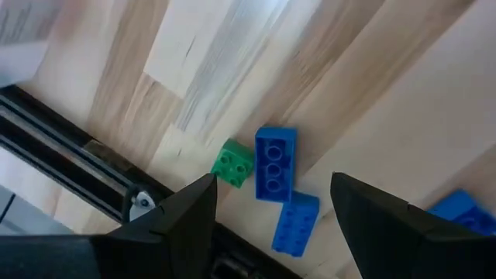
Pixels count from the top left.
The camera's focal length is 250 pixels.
[request] Ignore everything else; how wide is the small green block?
a) 0.016 m b) 0.024 m c) 0.011 m d) 0.035 m
[reply] d
